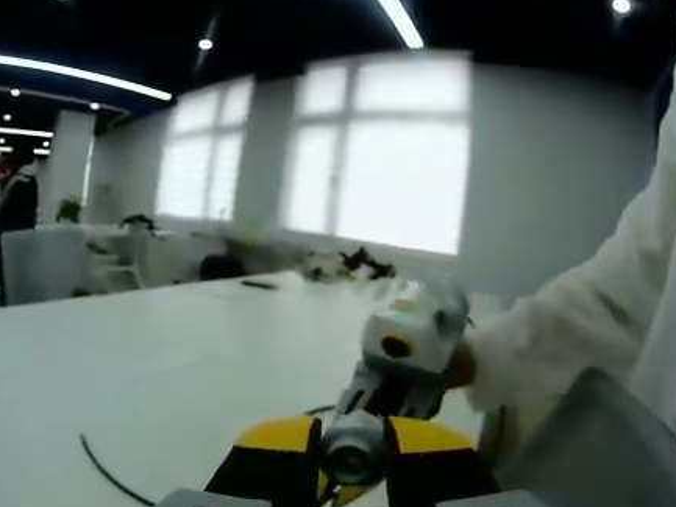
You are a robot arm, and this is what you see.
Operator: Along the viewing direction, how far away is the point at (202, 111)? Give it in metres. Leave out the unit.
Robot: 3.57
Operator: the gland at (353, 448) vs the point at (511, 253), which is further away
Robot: point at (511, 253)
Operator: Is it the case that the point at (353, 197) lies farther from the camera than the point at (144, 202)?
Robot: Nope.
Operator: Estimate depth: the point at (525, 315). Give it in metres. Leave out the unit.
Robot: 0.30
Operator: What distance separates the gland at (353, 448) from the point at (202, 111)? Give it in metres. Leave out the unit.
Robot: 4.27
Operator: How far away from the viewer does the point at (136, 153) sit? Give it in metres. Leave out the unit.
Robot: 4.20
